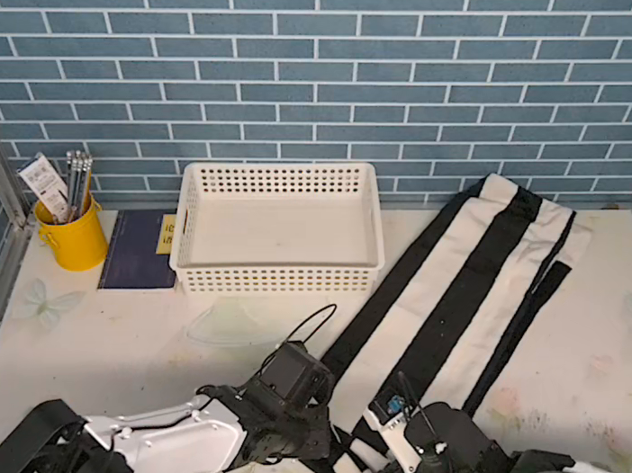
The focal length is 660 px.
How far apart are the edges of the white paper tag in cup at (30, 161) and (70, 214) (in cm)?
10.2
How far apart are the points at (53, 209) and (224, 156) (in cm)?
30.3
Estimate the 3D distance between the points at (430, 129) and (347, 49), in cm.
21.3
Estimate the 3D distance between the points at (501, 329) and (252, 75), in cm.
56.0
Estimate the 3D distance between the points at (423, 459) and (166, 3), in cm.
72.3
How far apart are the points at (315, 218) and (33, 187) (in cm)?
48.0
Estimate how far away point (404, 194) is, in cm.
125.1
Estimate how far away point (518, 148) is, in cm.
116.6
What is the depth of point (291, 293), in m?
1.082
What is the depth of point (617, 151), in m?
1.184
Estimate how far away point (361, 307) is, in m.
1.078
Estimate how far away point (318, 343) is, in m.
1.035
